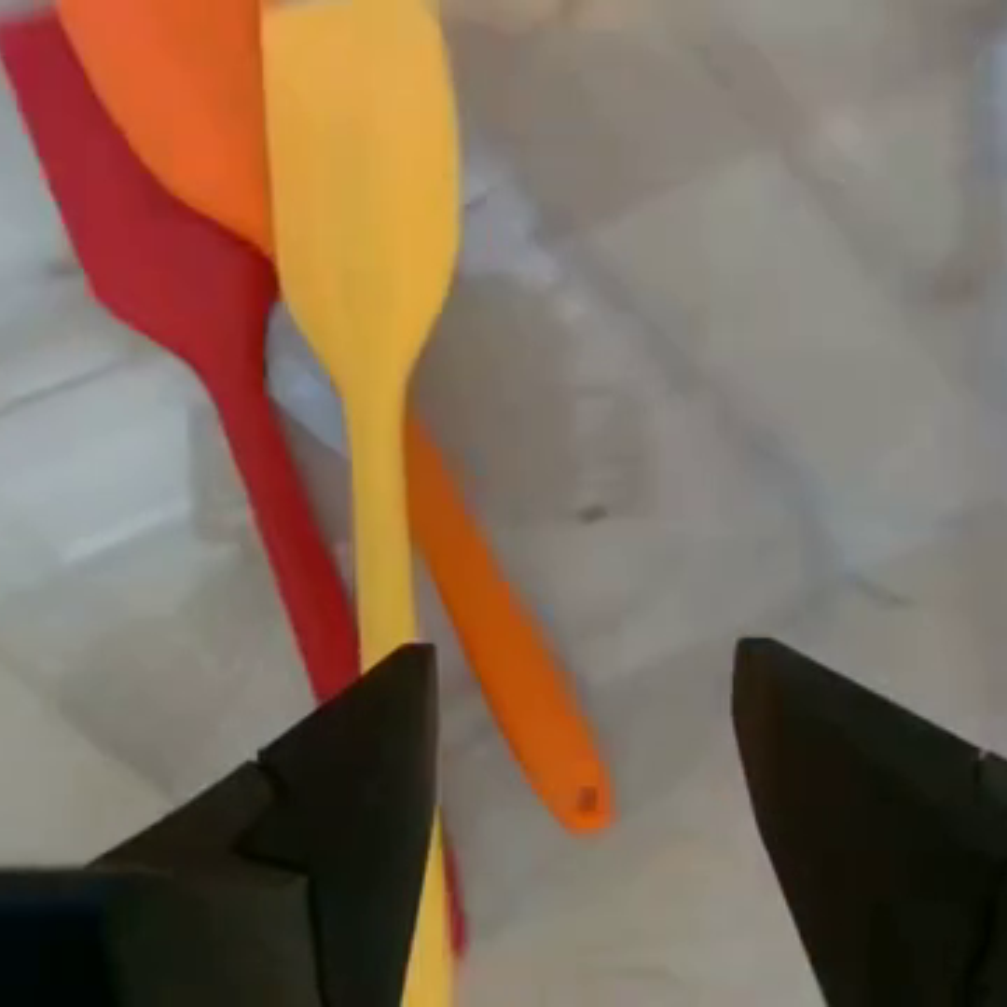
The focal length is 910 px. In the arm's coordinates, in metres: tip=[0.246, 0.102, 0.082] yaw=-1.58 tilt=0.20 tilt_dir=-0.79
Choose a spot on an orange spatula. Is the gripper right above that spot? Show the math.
Orange spatula: at (488, 644)
Going straight down, the gripper lands at: (487, 523)
Gap right in the image: about -0.001 m
Gap up in the image: about -0.024 m
Image right, in the arm's axes = (cos(yaw), sin(yaw)) = (cos(-1.58), sin(-1.58)) = (-0.009, -1.000)
Image up, in the arm's axes = (-sin(yaw), cos(yaw)) = (1.000, -0.009)
Move = gap right * image right + gap up * image up = -0.001 * (-0.009, -1.000) + (-0.024) * (1.000, -0.009) = (-0.024, 0.001) m
New position = tip + move = (0.246, 0.102) + (-0.024, 0.001) = (0.222, 0.103) m
Distance to move = sqrt((-0.024)^2 + 0.001^2) = 0.024 m
Lined up (within 0.02 m)? 0.024 >= 0.02, so no
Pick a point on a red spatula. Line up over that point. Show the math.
Red spatula: at (194, 309)
Going straight down, the gripper lands at: (487, 523)
Gap right in the image: about -0.056 m
Gap up in the image: about 0.044 m
Image right, in the arm's axes = (cos(yaw), sin(yaw)) = (cos(-1.58), sin(-1.58)) = (-0.009, -1.000)
Image up, in the arm's axes = (-sin(yaw), cos(yaw)) = (1.000, -0.009)
Move = gap right * image right + gap up * image up = -0.056 * (-0.009, -1.000) + 0.044 * (1.000, -0.009) = (0.045, 0.056) m
New position = tip + move = (0.246, 0.102) + (0.045, 0.056) = (0.291, 0.158) m
Distance to move = sqrt(0.045^2 + 0.056^2) = 0.072 m
Lined up to begin with (within 0.02 m)? 0.072 >= 0.02, so no
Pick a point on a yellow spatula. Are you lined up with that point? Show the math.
Yellow spatula: at (356, 267)
Going straight down, the gripper lands at: (487, 523)
Gap right in the image: about -0.025 m
Gap up in the image: about 0.051 m
Image right, in the arm's axes = (cos(yaw), sin(yaw)) = (cos(-1.58), sin(-1.58)) = (-0.009, -1.000)
Image up, in the arm's axes = (-sin(yaw), cos(yaw)) = (1.000, -0.009)
Move = gap right * image right + gap up * image up = -0.025 * (-0.009, -1.000) + 0.051 * (1.000, -0.009) = (0.051, 0.025) m
New position = tip + move = (0.246, 0.102) + (0.051, 0.025) = (0.297, 0.127) m
Distance to move = sqrt(0.051^2 + 0.025^2) = 0.057 m
Lined up (within 0.02 m)? 0.057 >= 0.02, so no
